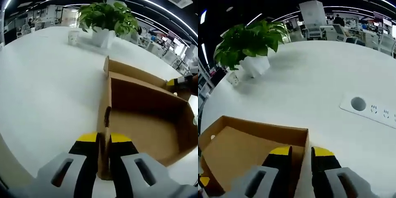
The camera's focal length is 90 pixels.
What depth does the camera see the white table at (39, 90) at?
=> 0.20 m
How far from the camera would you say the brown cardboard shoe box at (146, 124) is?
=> 0.19 m
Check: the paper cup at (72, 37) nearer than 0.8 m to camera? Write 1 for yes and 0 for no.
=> 1
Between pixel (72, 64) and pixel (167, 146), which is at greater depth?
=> pixel (72, 64)
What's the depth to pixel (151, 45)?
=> 2.11 m
